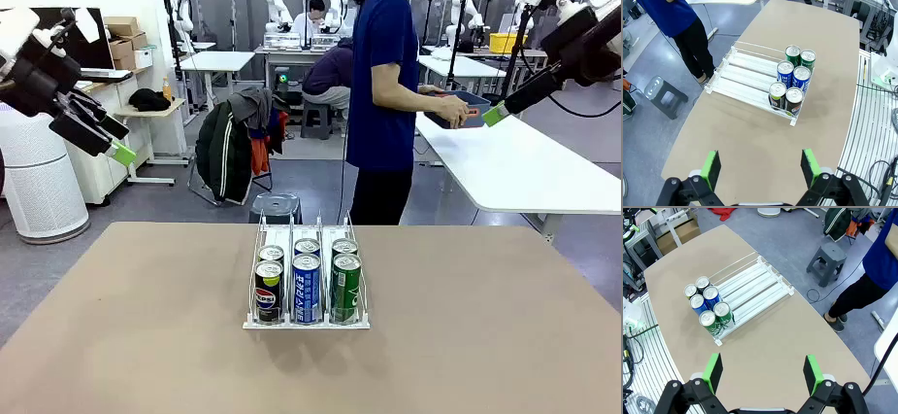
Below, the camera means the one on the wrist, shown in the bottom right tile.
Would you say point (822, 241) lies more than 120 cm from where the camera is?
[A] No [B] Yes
B
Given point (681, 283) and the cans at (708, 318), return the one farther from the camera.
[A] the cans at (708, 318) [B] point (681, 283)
B
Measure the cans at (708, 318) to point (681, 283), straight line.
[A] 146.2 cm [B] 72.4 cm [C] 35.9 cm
C
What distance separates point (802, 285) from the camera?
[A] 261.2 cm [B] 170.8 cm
B
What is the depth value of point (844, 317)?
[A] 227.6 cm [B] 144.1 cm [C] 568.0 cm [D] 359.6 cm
B
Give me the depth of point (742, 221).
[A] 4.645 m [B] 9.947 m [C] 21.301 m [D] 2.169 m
D
